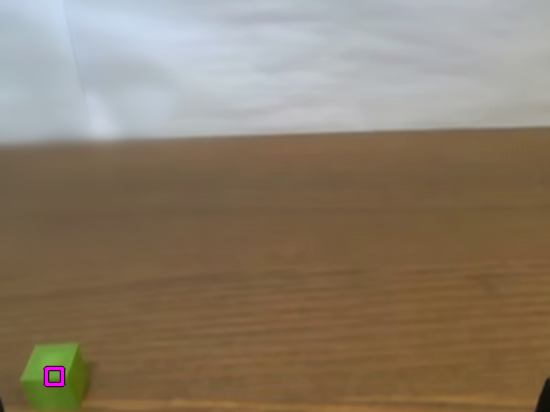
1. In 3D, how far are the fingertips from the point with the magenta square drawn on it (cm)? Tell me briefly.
The gap is 24.4 centimeters.
